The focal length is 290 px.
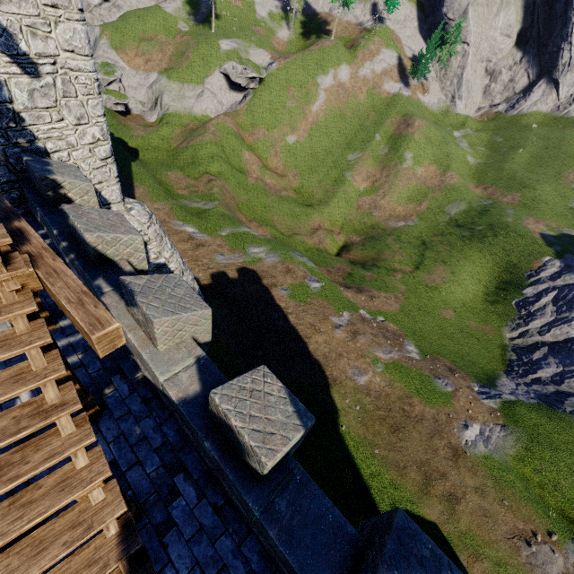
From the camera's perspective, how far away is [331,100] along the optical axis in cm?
5350

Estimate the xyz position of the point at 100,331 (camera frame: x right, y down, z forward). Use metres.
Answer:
(-1.87, 0.45, 2.89)

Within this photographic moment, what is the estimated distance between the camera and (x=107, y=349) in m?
3.08

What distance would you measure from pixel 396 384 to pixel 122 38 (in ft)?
215

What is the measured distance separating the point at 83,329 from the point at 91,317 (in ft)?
0.43

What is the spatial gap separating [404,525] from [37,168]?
11193mm

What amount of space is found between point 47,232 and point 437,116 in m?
71.2

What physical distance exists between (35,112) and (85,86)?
1.77 meters

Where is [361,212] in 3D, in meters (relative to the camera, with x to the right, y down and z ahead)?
(12.16, -12.16, 46.59)

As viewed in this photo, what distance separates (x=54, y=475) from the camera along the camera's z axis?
284cm

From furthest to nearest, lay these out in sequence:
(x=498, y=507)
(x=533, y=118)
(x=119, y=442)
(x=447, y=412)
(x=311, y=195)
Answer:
(x=533, y=118), (x=311, y=195), (x=447, y=412), (x=498, y=507), (x=119, y=442)

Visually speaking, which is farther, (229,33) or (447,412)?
(229,33)

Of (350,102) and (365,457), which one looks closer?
(365,457)

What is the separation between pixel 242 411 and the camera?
430 centimetres

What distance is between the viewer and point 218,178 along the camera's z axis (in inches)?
1532

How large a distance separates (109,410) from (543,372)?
3441cm

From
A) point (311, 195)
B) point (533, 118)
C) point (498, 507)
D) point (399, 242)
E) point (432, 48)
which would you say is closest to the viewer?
point (498, 507)

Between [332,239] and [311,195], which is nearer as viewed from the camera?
[332,239]

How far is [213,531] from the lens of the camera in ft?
15.6

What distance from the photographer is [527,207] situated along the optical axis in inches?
1722

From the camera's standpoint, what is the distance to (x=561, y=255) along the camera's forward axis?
34875 mm

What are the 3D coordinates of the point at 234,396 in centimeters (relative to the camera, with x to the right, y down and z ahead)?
(-81, 170, 445)

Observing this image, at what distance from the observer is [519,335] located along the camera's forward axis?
31.1 m
